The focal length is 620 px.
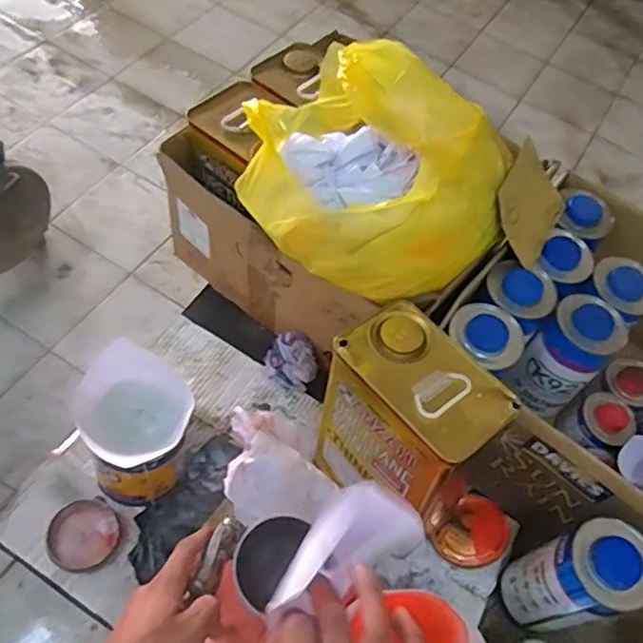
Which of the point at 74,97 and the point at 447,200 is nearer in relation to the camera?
the point at 447,200

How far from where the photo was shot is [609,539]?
0.589 metres

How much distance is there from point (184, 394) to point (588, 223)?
21.51 inches

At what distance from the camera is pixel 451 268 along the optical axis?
2.216ft

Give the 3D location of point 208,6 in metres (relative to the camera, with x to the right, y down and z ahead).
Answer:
(-0.435, -1.216, 2.403)

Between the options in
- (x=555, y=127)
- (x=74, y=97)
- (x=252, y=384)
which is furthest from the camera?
(x=555, y=127)

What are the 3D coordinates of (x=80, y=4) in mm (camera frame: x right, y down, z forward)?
(-860, -1131, 2222)

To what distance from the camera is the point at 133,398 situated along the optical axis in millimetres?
670

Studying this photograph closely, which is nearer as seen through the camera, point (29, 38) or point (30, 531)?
point (30, 531)

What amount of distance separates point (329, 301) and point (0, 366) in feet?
3.700

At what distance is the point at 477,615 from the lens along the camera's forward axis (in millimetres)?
722

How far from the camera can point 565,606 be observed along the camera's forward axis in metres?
0.622

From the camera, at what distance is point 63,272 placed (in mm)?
1651

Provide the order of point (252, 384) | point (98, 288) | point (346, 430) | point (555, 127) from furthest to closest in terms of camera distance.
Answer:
point (555, 127), point (98, 288), point (252, 384), point (346, 430)

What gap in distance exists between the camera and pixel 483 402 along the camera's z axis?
22.70 inches

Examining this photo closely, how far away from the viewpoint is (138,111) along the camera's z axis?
206.2cm

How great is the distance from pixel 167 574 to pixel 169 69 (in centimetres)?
211.5

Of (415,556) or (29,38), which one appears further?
(29,38)

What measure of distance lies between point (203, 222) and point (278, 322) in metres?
0.166

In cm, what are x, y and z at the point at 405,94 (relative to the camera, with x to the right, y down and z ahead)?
(9.5, -25.6, 70.3)

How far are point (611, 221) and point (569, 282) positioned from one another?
12.5 cm

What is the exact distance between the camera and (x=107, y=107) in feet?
6.720

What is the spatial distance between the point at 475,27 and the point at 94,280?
180.4 centimetres
